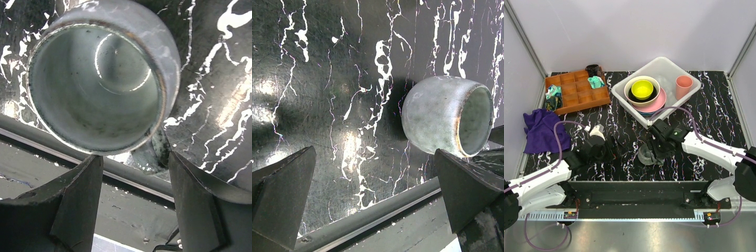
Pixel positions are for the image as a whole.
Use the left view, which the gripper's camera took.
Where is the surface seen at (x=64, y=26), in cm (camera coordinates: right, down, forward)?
(-2.9, -4.7, 9.8)

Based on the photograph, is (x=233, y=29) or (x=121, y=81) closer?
(x=233, y=29)

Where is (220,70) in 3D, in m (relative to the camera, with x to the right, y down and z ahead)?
(0.082, -0.048, 0.175)

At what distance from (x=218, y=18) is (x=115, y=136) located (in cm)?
12.1

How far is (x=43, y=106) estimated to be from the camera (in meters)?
0.13

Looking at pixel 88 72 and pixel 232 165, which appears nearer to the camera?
pixel 88 72

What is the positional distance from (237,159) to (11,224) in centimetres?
22.3

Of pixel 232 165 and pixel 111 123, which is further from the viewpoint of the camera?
pixel 232 165

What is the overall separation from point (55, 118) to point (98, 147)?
0.03 meters

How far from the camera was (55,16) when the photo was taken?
0.18m

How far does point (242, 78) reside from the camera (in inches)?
6.85

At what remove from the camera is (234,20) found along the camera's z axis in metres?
0.15

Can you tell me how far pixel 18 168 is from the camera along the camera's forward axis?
290mm

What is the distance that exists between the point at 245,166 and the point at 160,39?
0.18m

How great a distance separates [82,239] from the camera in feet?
0.32

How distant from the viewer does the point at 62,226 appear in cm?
7.3

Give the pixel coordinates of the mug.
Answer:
(100, 79)

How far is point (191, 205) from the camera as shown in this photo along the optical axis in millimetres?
85
